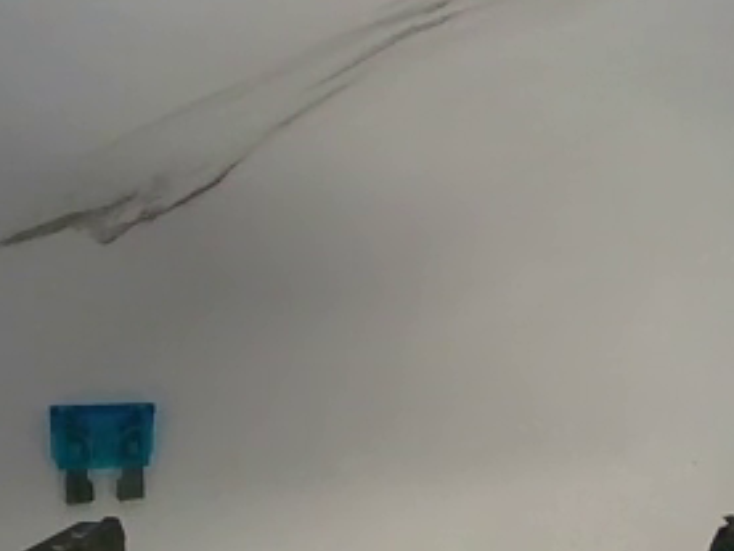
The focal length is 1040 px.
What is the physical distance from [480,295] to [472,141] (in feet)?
0.111

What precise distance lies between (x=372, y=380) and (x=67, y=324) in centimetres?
6.1

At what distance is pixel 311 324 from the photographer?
0.699 feet

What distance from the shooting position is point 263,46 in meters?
0.218

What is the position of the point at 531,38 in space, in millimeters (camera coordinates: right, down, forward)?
(37, -53, 242)

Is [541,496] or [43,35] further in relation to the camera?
[541,496]

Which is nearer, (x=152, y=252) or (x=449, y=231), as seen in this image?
(x=152, y=252)

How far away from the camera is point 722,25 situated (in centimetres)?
26.2

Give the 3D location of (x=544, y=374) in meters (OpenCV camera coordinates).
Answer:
(0.040, 0.022, 0.230)

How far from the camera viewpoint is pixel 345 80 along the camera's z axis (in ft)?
0.733

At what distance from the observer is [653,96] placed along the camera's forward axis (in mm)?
252

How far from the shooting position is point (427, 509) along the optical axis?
216mm

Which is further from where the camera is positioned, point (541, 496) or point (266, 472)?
point (541, 496)

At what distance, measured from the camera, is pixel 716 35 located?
26.1 centimetres

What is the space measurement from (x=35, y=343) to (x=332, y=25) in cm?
8.9

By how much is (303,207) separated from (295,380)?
0.115ft

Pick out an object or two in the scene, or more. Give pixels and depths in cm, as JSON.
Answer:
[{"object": "loose blue fuse", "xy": [99, 446], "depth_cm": 19.3}]

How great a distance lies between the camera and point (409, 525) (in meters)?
0.214
